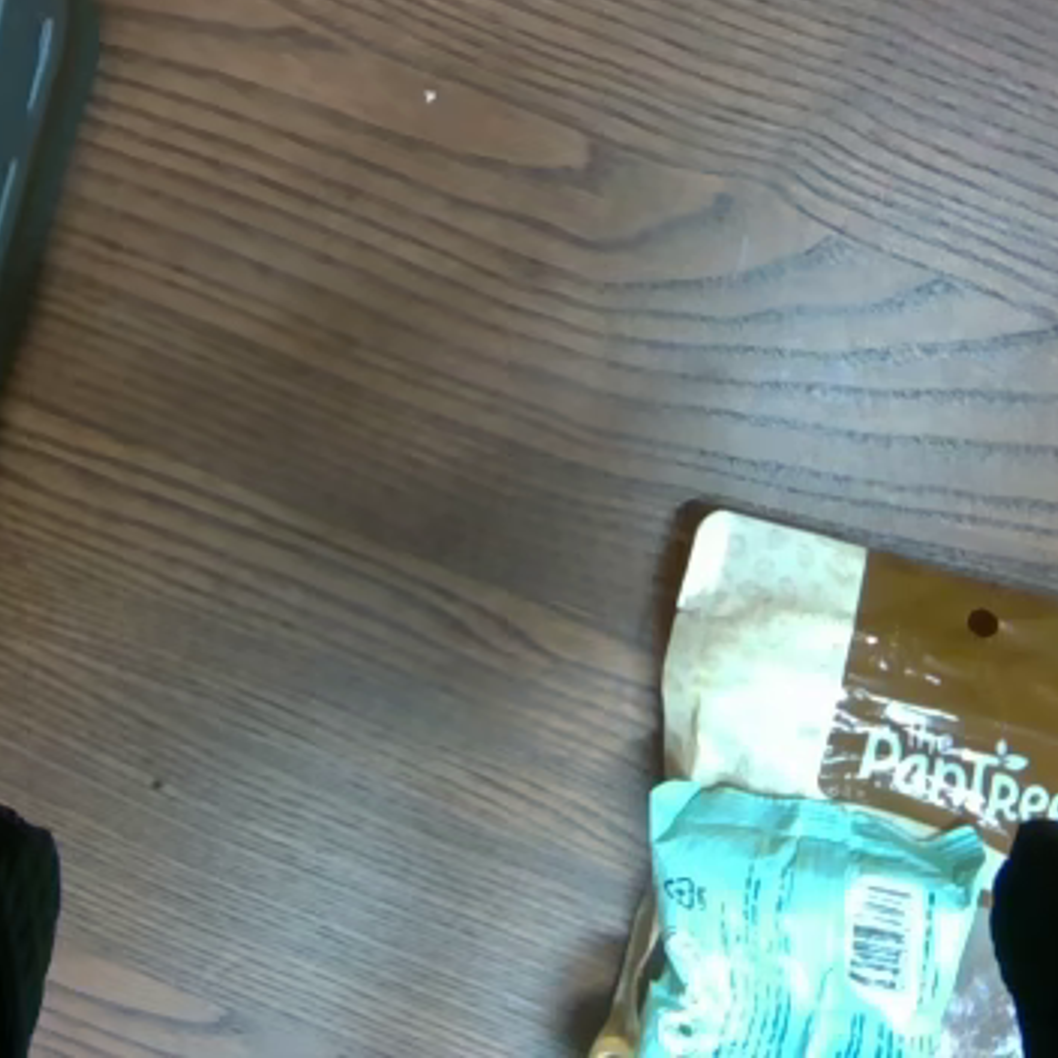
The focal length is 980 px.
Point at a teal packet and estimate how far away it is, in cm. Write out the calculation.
Pixel: (819, 903)
Edge pixels: (664, 919), (970, 931)
Apparent size = sqrt((970 - 664)^2 + (931 - 919)^2) = 306 px
Physical size ≈ 7.4 cm
Depth = focal length * physical size / apparent size = 980 * 7.4 / 306 = 23.7 cm
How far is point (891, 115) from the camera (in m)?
0.25
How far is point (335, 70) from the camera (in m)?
0.26
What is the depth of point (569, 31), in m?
0.25
